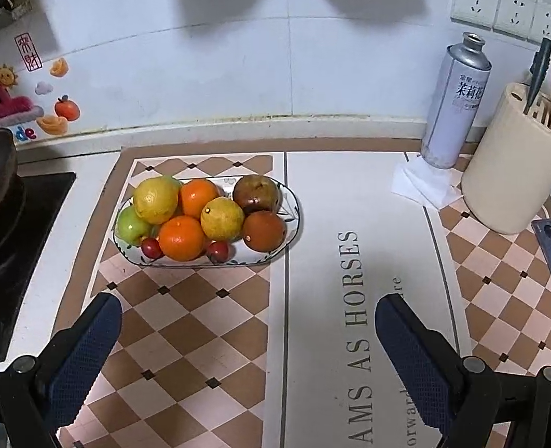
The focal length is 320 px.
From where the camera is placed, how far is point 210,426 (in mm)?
307

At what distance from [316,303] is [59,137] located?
62.3 cm

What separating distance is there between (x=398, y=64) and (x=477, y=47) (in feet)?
0.474

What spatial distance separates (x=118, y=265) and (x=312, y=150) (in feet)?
1.247

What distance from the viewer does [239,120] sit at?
555 millimetres

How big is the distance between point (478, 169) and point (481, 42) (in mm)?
199

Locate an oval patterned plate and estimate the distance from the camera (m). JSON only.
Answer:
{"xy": [292, 212], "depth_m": 0.454}

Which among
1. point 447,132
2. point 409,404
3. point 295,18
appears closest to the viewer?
point 409,404

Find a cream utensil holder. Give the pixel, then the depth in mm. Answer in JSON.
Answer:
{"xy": [520, 175], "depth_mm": 357}

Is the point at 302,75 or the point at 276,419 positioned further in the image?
the point at 302,75

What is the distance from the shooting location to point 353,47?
0.440 meters

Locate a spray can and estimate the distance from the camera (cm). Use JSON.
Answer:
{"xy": [460, 103], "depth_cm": 41.6}

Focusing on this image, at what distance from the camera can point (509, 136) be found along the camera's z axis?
0.346 metres

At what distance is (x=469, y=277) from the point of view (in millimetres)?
402

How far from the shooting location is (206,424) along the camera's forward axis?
0.309 m

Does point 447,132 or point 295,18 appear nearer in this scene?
point 295,18

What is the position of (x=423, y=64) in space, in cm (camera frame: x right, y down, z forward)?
(25.7, -26.4, 45.4)

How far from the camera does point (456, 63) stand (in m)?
0.377

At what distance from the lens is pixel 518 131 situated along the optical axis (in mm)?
327

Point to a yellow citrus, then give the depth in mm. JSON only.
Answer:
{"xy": [222, 218], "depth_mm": 396}

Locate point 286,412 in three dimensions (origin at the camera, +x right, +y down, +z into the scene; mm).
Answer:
(16, 214, 318)
